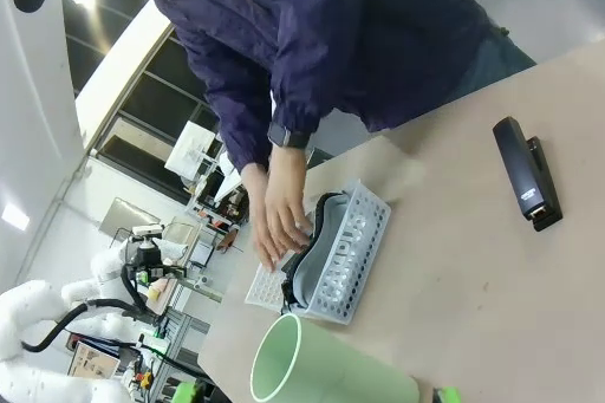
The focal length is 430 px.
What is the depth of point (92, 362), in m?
2.96
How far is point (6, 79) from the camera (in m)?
2.30
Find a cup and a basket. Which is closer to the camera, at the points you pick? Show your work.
Cup: at (333, 384), depth ~ 36.7 cm
Basket: at (353, 260), depth ~ 61.0 cm
Comparison: 36.7 < 61.0
Closer: cup
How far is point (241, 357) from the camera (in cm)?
93.2
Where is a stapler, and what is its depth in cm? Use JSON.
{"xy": [527, 171], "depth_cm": 35.4}
